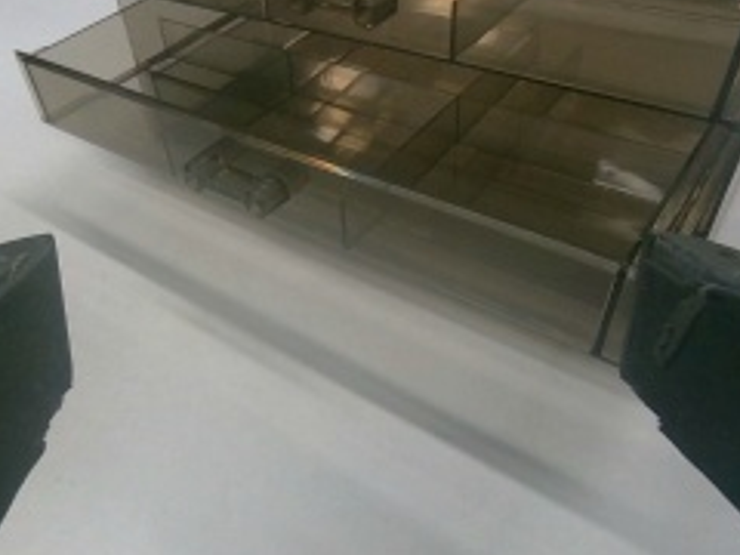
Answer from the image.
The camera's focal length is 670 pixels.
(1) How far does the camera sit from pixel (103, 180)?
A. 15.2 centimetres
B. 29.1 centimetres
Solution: B
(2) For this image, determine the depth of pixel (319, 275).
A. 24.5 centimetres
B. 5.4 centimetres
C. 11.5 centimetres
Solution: A
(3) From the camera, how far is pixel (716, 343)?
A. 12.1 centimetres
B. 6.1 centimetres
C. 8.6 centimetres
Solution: C
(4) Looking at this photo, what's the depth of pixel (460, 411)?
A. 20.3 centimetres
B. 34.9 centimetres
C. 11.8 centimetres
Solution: A
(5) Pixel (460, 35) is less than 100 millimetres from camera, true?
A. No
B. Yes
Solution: A
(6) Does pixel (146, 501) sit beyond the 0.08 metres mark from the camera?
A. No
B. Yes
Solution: B
